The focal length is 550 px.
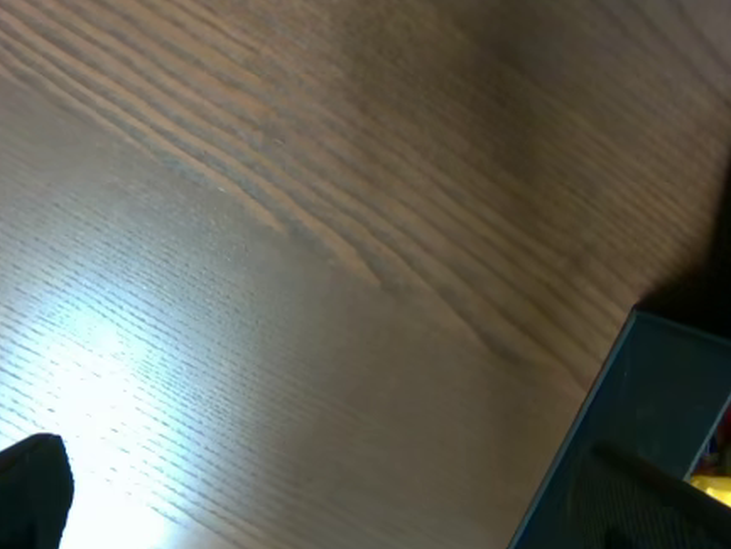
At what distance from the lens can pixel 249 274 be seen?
0.297 metres

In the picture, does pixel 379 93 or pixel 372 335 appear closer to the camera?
pixel 379 93

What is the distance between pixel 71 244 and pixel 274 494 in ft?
0.604

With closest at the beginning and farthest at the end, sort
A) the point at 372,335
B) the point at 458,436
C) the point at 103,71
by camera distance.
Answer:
the point at 103,71 < the point at 372,335 < the point at 458,436

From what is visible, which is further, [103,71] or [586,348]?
[586,348]

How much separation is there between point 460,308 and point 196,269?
151 mm

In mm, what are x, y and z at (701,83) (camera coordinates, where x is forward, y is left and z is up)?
(331, -192, 110)

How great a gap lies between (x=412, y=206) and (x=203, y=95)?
0.416 ft

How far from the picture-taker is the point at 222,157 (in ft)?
0.930

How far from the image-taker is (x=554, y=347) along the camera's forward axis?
0.341 meters

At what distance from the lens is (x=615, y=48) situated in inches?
12.46

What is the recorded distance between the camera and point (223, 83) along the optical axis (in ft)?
0.909

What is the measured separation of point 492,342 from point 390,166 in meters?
0.120

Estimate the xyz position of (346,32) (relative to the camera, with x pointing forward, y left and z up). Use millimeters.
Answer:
(285, 10, 126)

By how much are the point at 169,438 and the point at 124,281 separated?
9.4 centimetres

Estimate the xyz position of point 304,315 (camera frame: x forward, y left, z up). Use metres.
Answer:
(0.308, 0.035, -0.023)

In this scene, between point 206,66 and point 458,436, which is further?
point 458,436

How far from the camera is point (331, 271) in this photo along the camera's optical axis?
30.6 centimetres

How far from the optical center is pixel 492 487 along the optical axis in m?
0.350

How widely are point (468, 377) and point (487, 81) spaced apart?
16.9 centimetres

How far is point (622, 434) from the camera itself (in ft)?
1.052

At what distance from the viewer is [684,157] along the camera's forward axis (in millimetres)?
336

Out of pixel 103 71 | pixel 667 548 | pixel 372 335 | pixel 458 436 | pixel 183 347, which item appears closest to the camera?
pixel 667 548
